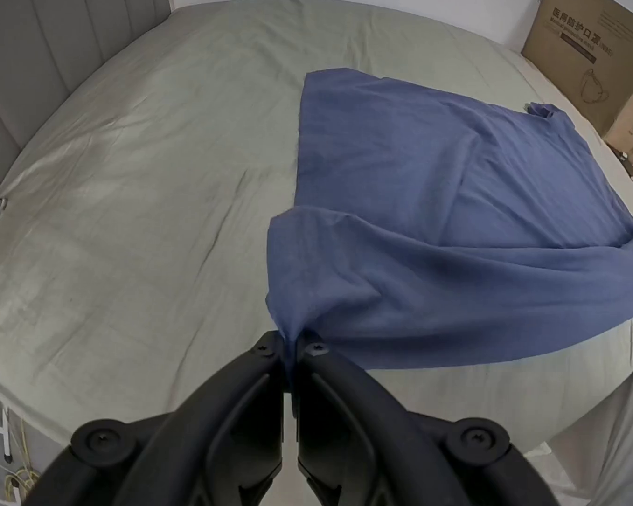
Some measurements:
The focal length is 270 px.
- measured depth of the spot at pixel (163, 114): 267 millimetres.
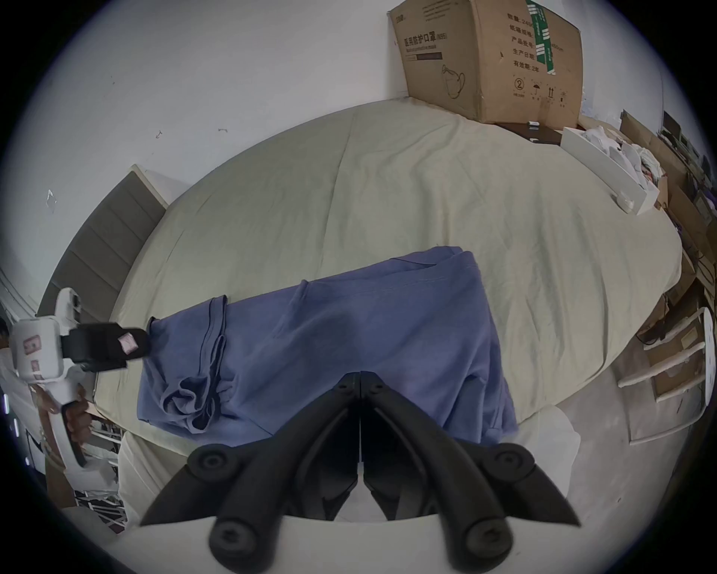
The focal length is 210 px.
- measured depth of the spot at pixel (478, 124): 403 millimetres.
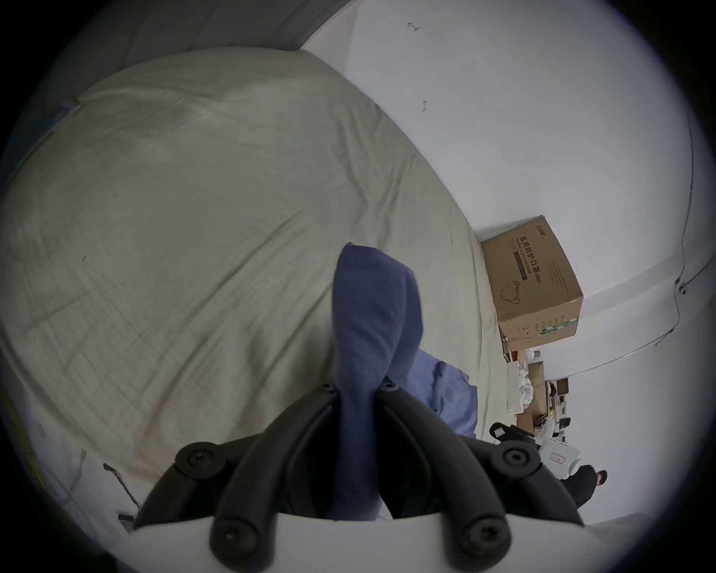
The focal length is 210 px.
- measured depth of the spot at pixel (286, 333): 176 millimetres.
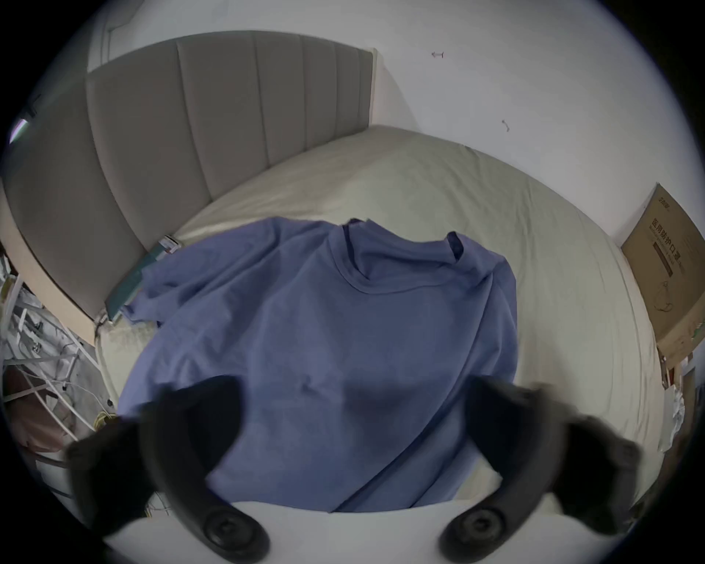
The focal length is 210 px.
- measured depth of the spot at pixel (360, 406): 142 millimetres.
